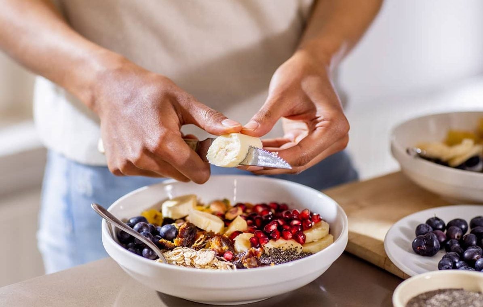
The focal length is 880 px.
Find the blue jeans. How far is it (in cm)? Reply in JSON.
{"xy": [102, 187], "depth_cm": 105.8}
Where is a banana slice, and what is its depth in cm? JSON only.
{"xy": [230, 149], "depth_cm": 82.0}
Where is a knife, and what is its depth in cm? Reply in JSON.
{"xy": [249, 159], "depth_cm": 82.1}
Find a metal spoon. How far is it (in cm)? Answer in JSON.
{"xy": [126, 229], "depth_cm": 79.5}
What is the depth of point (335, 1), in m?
1.07
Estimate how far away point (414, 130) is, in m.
1.10
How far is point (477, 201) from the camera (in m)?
0.94
